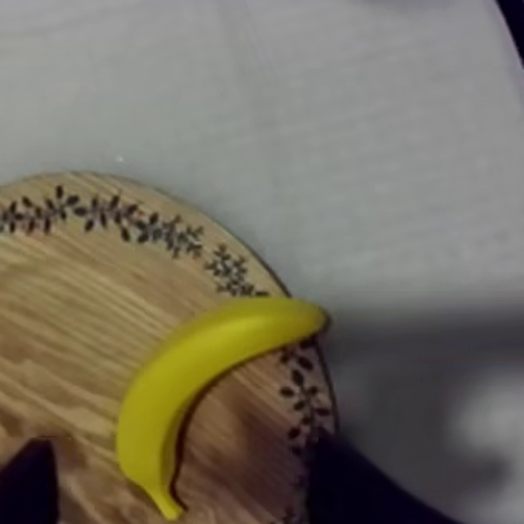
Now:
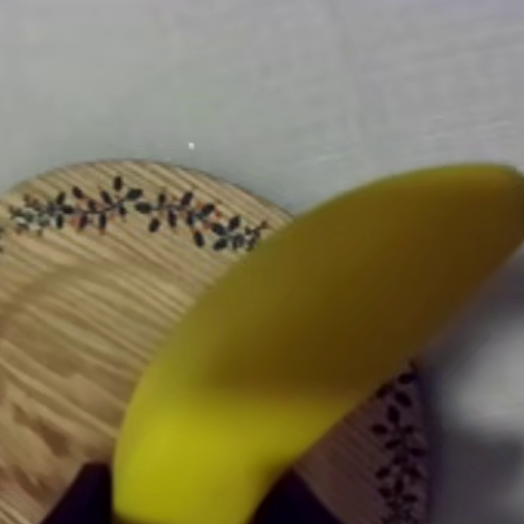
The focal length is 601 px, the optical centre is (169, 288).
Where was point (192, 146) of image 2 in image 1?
[121, 158]
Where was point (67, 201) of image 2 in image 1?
[18, 209]
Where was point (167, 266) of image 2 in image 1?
[101, 260]
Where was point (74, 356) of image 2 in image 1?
[25, 344]
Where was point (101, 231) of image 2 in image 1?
[46, 233]
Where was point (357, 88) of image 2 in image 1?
[254, 103]
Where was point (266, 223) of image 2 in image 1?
[179, 217]
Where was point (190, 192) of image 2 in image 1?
[117, 196]
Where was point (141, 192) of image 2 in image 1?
[78, 198]
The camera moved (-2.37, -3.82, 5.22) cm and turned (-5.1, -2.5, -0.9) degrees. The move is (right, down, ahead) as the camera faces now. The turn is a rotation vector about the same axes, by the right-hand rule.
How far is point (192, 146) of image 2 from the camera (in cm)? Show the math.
Same point in image 1: (121, 158)
Lens distortion: small
Corrected for the turn = (121, 158) rotated by (5.1, 2.5, 0.9) degrees = (149, 101)
Shift in y = 101 - 146 = -45 px
Pixels from centre = 101 - 288 = -187 px
Depth = (focal length * move down - pixels from centre * move ahead) / shift = (601 * (-3.82) - (-187) * 5.22) / (-45) = (-2295.82 - (-976.14)) / (-45) = -1319.68 / (-45) = 29.3 cm
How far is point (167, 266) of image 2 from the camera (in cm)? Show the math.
Same point in image 1: (101, 260)
Lens distortion: small
Corrected for the turn = (101, 260) rotated by (5.1, 2.5, 0.9) degrees = (128, 205)
Shift in y = 205 - 266 = -61 px
Pixels from centre = 205 - 288 = -83 px
Depth = (focal length * move down - pixels from centre * move ahead) / shift = (601 * (-3.82) - (-83) * 5.22) / (-61) = (-2295.82 - (-433.26)) / (-61) = -1862.56 / (-61) = 30.5 cm
